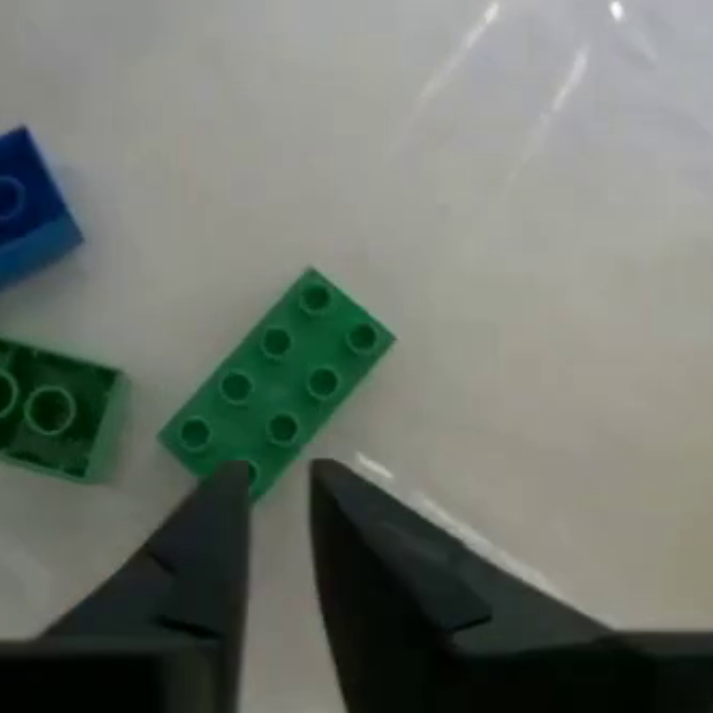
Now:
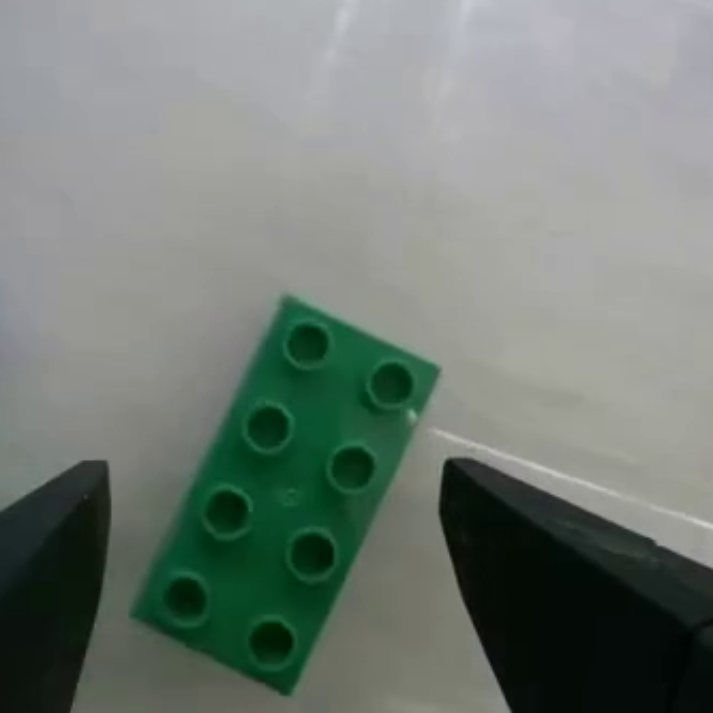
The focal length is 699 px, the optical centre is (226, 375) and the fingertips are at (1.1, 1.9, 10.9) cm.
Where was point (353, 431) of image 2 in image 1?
[329, 359]
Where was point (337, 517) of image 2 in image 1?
[305, 410]
